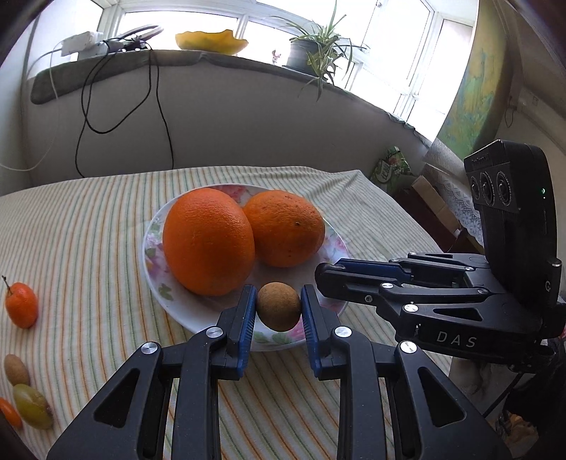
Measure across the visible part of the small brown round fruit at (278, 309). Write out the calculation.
True size ≈ 2.7 cm
Edge pixels: (278, 282), (278, 332)
Size in pixels = 332 − 282 = 50 px
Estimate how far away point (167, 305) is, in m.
0.11
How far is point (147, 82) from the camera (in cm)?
29.7
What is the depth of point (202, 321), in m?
0.12
